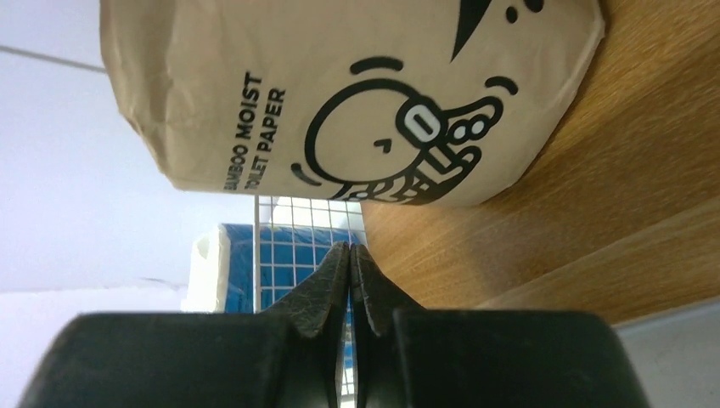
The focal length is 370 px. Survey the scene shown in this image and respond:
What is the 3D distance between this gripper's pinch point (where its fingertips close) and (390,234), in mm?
68

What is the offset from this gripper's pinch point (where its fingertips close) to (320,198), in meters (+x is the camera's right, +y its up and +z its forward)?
(-0.009, 0.020, -0.026)

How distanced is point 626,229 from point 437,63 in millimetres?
68

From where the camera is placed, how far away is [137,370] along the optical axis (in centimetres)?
3.0

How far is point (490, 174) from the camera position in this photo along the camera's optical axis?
0.12m

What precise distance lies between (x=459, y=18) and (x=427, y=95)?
0.02 meters

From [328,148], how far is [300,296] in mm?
38

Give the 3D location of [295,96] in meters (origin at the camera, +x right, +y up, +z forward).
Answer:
(-0.014, 0.025, 0.085)

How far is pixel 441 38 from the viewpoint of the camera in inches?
3.49

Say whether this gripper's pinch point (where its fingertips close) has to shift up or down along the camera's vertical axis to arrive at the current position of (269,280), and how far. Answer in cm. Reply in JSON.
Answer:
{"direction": "down", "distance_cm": 2.5}

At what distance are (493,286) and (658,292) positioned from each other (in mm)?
55

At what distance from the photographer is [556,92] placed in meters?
0.11

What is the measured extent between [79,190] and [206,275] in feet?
1.03

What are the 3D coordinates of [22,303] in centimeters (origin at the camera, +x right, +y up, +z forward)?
(-56.4, -16.9, 61.3)

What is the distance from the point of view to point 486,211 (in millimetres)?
147

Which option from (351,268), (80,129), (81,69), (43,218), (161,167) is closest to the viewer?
(161,167)

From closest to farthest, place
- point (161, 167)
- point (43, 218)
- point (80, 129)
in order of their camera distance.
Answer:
point (161, 167) < point (80, 129) < point (43, 218)

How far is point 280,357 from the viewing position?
0.102 ft

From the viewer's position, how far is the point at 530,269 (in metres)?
0.13

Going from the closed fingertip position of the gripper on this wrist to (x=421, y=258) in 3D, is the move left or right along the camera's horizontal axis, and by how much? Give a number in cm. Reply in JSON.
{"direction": "right", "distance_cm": 3.5}

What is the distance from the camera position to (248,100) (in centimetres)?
8.3

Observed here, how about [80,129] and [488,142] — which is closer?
[488,142]

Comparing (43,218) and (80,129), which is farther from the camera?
(43,218)

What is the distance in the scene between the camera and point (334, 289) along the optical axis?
0.09m

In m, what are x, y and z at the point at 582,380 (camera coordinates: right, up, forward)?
(0.018, -0.014, 0.029)

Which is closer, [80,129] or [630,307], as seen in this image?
[630,307]

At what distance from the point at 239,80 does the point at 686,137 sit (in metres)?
0.11
